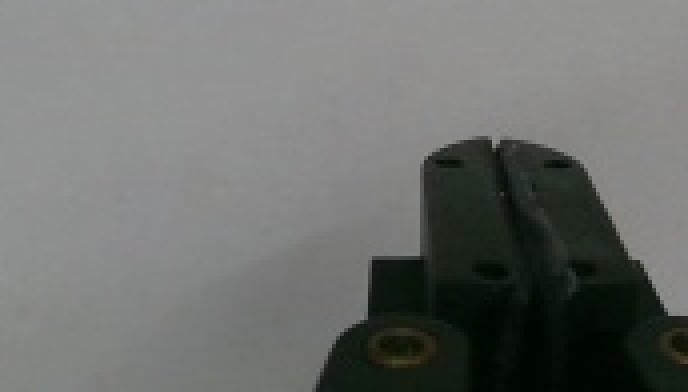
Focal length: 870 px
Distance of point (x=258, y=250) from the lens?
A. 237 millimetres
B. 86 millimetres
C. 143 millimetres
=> C.
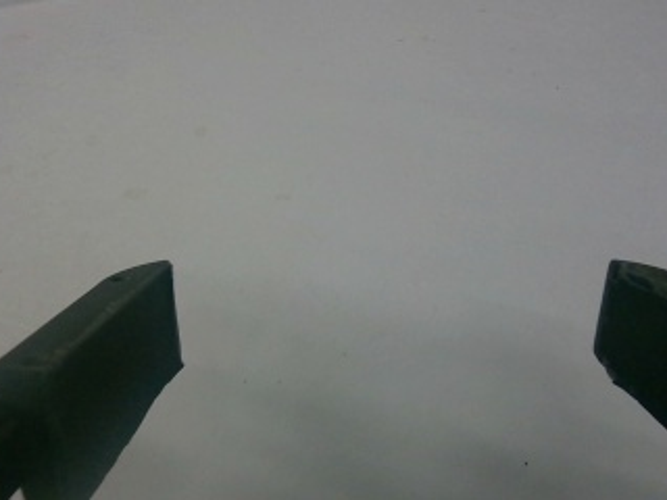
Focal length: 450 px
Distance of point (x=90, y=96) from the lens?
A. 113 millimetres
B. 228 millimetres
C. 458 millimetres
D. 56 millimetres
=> B.
